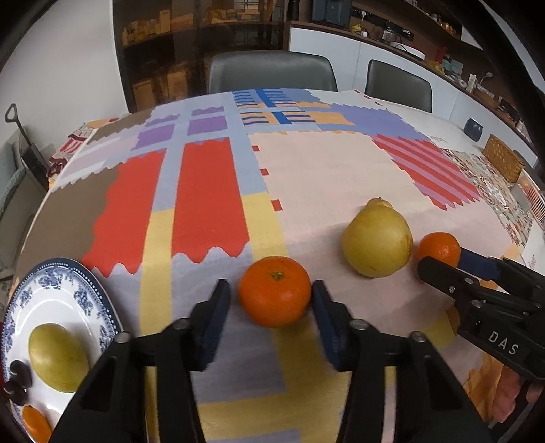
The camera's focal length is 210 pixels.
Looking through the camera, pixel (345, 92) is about 48.6 centimeters away.
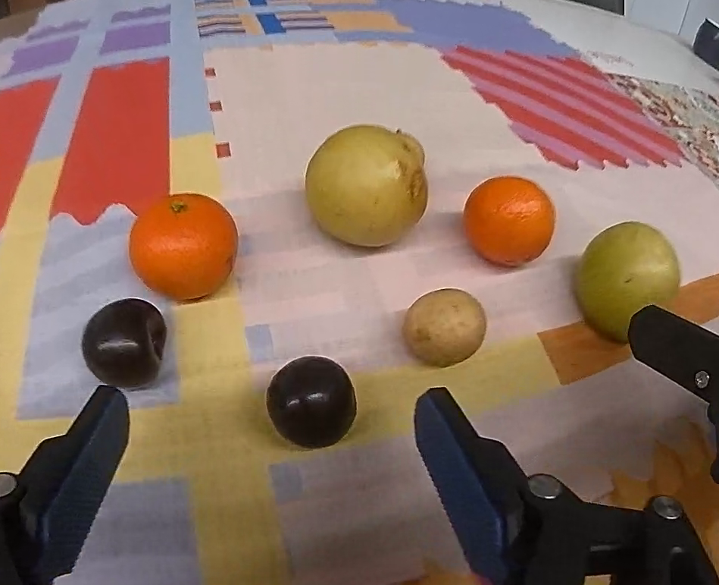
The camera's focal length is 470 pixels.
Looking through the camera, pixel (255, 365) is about 15.6 centimeters away.
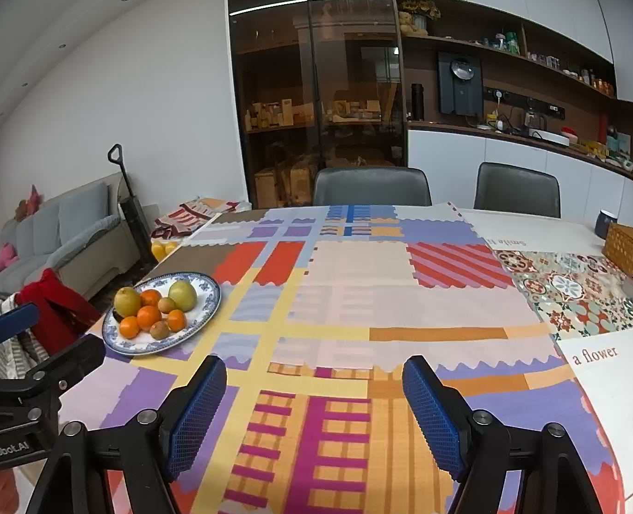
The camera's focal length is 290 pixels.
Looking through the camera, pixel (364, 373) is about 29.4 centimeters away.
